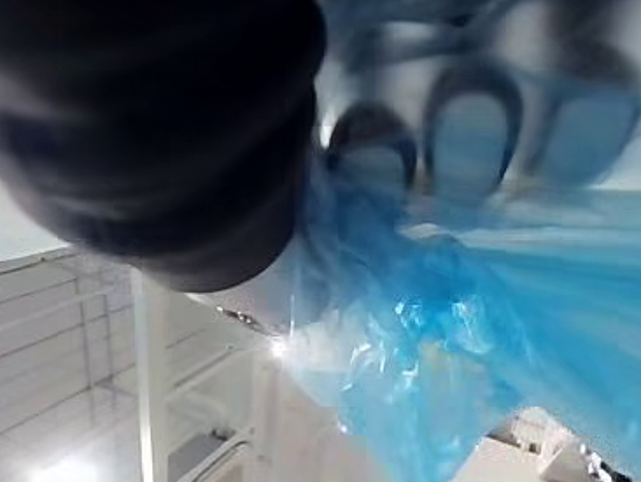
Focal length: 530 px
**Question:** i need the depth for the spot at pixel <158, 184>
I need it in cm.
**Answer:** Somewhere near 7 cm.

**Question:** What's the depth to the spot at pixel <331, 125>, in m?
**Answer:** 0.17 m or so.

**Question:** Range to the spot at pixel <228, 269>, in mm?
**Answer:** I'd estimate 97 mm.

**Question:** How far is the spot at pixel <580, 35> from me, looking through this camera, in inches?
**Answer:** Looks like 6 in.

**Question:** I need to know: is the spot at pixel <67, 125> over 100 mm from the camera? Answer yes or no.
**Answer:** no

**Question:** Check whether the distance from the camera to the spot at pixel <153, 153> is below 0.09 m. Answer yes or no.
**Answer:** yes

